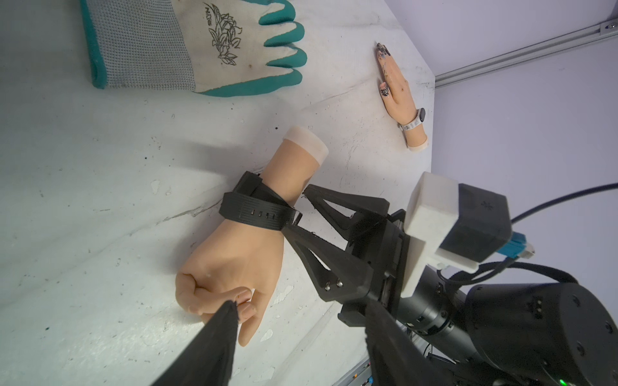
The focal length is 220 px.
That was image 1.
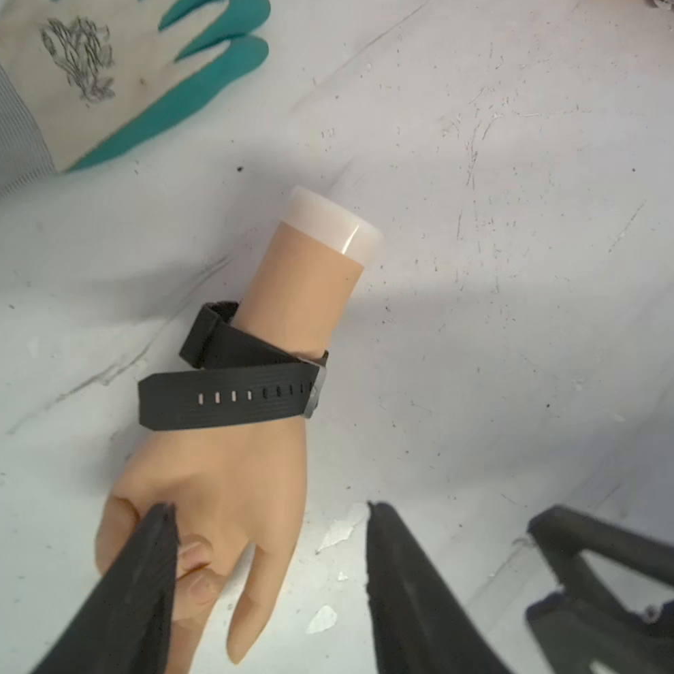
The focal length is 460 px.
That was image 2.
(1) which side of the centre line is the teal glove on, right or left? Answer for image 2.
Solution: left
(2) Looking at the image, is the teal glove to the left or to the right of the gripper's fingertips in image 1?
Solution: left
